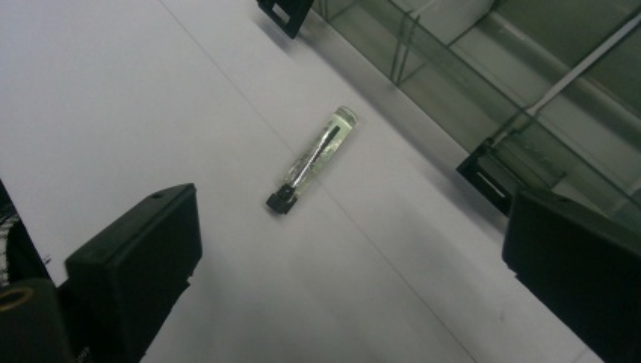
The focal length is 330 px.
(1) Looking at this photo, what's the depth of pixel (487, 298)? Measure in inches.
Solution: Approximately 4.8 in.
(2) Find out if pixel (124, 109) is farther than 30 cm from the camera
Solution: no
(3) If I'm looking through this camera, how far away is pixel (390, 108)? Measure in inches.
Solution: Maybe 5.8 in.
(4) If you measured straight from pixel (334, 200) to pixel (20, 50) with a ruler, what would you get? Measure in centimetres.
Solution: Somewhere around 17.8 cm.
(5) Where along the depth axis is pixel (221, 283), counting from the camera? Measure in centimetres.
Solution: 12.8 cm, roughly.
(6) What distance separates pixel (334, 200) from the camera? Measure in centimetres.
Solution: It's roughly 13.5 cm from the lens.
